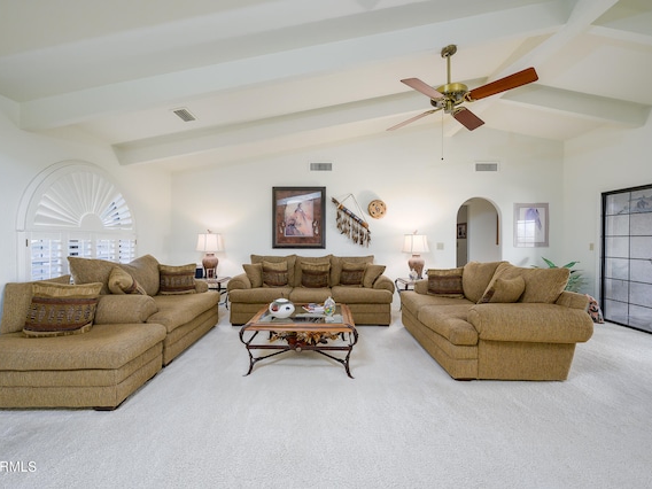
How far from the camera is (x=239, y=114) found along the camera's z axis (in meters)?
3.73

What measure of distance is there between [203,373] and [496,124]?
5.98 metres

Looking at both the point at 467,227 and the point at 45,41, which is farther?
the point at 467,227

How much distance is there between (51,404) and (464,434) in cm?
280

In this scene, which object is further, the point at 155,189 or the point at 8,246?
the point at 155,189

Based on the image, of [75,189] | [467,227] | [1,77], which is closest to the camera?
[1,77]

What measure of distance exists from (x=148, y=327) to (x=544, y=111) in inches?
237

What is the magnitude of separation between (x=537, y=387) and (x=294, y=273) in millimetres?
3481

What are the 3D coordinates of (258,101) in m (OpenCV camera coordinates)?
(-0.81, -1.72, 3.51)

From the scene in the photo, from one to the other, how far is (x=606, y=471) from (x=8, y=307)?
434cm

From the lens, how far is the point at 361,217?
18.0ft

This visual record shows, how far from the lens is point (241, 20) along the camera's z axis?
2201 millimetres

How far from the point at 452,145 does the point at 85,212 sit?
5884mm

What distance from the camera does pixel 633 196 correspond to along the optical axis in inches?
172

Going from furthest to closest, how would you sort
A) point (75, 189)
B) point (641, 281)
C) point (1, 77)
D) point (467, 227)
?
point (467, 227) → point (641, 281) → point (75, 189) → point (1, 77)

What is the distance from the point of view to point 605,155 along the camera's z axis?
15.5ft

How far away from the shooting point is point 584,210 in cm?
512

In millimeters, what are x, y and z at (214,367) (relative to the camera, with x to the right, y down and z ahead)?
(-1075, 1178, 2785)

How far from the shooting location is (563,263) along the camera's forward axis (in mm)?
5529

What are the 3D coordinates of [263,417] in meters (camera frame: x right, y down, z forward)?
(-0.43, 1.18, 2.00)

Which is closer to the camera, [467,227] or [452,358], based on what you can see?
[452,358]

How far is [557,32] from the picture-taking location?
2.83 meters

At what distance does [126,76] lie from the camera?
270 cm
